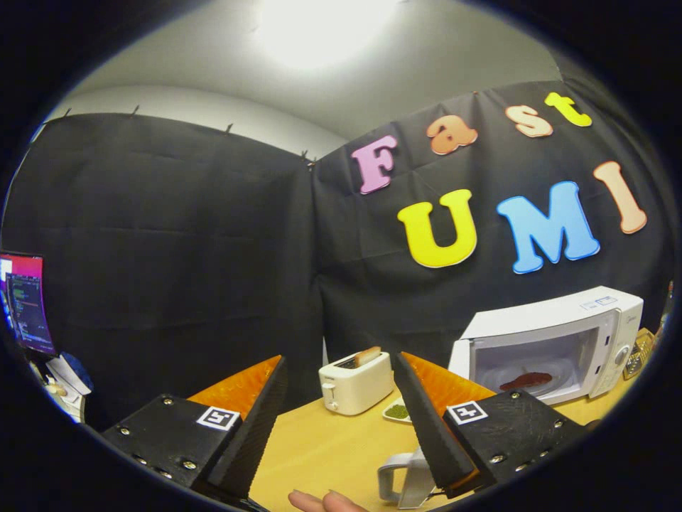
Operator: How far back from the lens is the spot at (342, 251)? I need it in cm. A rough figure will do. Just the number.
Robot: 107
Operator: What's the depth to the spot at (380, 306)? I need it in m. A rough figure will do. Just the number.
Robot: 0.93
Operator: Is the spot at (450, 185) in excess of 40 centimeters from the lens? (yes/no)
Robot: yes
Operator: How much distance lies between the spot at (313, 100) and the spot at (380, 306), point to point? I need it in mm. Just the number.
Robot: 2241
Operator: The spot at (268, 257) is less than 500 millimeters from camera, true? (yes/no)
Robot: no
